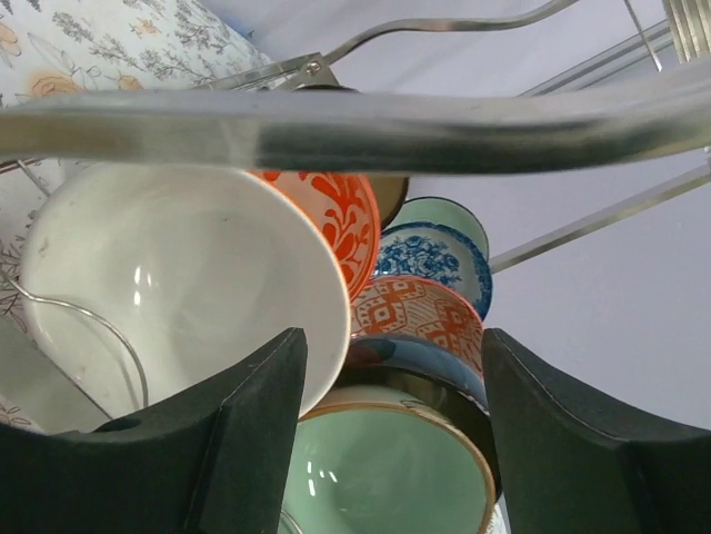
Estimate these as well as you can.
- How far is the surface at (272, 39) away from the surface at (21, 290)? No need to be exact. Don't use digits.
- Forty-two centimetres
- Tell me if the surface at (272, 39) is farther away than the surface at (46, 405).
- Yes
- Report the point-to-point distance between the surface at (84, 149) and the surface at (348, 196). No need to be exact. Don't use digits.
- Eighteen centimetres
